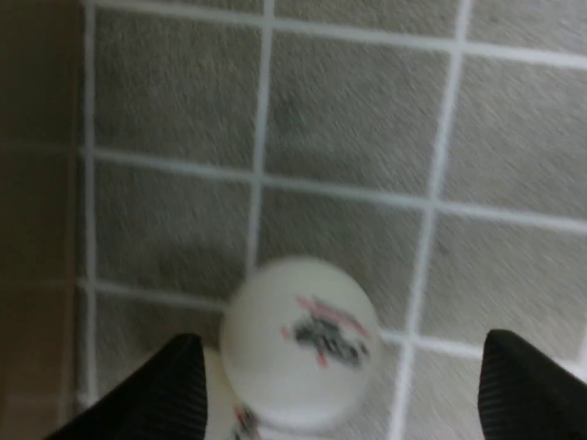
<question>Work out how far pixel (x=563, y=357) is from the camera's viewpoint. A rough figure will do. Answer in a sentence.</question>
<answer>The camera depth at pixel (x=563, y=357) is 15 centimeters.</answer>
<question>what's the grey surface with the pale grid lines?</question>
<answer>tiled floor</answer>
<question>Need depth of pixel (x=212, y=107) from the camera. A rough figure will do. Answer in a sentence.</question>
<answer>Measured from the camera, pixel (x=212, y=107) is 15 centimeters away.</answer>
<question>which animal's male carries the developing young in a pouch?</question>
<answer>the seahorse</answer>
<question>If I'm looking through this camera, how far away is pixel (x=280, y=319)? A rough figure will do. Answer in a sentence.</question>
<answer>The distance from the camera to pixel (x=280, y=319) is 13 centimeters.</answer>
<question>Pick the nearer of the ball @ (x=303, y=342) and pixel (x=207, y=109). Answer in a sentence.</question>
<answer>In the depth comparison of the ball @ (x=303, y=342) and pixel (x=207, y=109), the closer one is the ball @ (x=303, y=342).</answer>
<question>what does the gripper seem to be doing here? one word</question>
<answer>grasping</answer>
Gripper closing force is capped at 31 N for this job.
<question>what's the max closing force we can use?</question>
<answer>31 N</answer>
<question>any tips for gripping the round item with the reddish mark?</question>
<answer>Center the fingers on its sides and close gently so it doesn't roll or slip away.</answer>
